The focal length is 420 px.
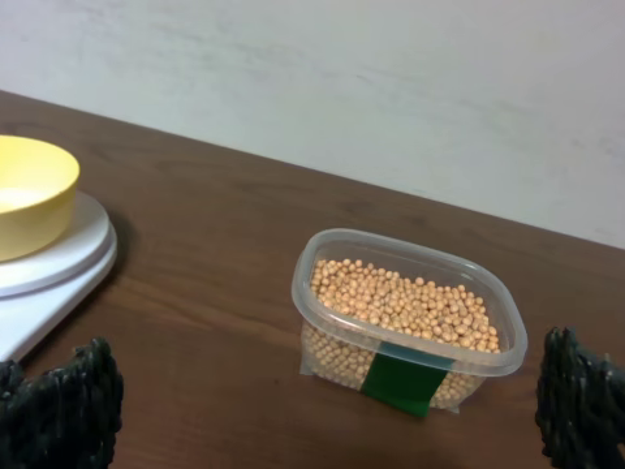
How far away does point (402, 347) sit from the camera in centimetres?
25.3

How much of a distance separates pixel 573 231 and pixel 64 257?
26.05 inches

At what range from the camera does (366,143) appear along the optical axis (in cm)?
59.8

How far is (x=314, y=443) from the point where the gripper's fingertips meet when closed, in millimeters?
192

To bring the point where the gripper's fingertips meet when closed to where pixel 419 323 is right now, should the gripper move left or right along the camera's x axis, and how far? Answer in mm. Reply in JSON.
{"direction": "right", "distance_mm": 74}

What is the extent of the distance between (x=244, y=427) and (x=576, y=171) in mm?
565

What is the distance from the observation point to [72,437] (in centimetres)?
8.2

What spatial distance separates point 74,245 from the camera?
12.54 inches

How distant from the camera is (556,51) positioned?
513 millimetres

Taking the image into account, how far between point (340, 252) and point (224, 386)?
0.132 metres

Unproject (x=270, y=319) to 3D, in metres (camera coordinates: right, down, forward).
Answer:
(-0.034, 0.070, 0.347)

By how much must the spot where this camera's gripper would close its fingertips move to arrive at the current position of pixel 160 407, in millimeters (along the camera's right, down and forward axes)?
(-96, 73, 170)

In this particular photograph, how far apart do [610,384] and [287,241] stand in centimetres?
38.6

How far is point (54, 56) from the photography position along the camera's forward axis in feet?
1.921

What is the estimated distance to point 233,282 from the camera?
0.379 metres

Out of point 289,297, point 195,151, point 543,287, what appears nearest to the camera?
point 289,297

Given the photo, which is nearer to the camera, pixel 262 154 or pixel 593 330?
pixel 593 330

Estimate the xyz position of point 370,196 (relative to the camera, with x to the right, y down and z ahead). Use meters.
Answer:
(0.080, -0.053, 0.583)

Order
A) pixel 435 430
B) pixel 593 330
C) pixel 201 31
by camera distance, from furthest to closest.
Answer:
pixel 201 31, pixel 593 330, pixel 435 430

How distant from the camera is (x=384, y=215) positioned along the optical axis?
1.772 ft

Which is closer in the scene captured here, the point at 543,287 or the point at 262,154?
the point at 543,287

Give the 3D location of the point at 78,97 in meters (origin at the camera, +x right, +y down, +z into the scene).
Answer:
(-0.337, -0.198, 0.611)

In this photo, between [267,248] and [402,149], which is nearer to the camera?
[267,248]

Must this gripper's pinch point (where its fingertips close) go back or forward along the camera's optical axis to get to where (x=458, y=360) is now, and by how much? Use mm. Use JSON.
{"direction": "forward", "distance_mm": 157}

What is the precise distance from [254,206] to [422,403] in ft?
0.963

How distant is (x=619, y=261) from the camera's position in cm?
57.1

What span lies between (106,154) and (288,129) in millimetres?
242
